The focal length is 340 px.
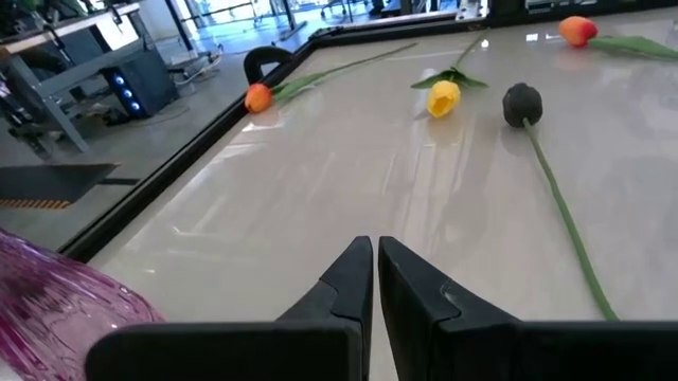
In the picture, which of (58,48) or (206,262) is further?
(58,48)

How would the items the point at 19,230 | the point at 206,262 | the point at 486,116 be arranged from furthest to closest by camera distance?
the point at 19,230 > the point at 486,116 > the point at 206,262

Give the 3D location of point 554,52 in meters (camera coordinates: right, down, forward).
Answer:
(0.287, -0.191, 0.460)

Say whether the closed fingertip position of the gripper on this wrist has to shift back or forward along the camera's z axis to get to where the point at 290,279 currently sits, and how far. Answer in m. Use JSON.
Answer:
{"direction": "forward", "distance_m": 0.142}

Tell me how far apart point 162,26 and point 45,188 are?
2.60 m

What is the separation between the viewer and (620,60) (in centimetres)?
40.6

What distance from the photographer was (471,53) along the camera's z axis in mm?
519

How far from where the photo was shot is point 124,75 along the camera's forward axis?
311.9 cm

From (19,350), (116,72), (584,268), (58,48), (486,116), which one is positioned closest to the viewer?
(19,350)

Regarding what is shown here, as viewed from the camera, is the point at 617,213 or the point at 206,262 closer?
the point at 617,213

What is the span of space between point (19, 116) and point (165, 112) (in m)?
1.31

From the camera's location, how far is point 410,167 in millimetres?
326

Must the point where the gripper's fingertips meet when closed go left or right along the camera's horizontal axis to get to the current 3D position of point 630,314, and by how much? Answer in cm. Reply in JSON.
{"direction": "right", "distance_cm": 14.6}

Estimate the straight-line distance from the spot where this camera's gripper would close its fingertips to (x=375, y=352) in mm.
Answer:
114

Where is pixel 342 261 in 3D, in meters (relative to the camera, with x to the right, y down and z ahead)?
(0.000, 0.017, 0.085)

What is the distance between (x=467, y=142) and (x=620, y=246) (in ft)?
0.52

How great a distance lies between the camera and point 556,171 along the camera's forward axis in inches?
11.07

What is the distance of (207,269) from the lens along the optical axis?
0.912 ft

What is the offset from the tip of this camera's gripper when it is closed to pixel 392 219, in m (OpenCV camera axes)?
(0.030, 0.002, 0.168)

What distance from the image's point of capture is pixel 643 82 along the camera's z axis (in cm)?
35.9

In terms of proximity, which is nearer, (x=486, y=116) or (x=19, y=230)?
(x=486, y=116)

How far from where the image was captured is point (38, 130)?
3.23 metres

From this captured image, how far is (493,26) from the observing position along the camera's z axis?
587mm

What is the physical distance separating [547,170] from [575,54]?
0.887 feet

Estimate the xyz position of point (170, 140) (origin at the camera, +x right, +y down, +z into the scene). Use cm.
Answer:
(-142.7, -44.3, 282.9)

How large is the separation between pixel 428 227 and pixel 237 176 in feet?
0.72

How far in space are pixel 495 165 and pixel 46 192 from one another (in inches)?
130.17
